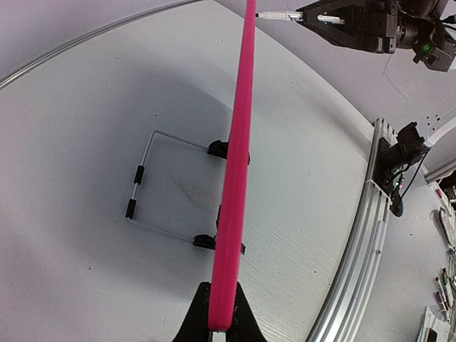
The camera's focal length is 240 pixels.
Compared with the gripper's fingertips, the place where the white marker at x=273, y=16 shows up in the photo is higher.
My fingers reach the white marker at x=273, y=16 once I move 4.8 cm right, 13.2 cm up and 17.9 cm forward.
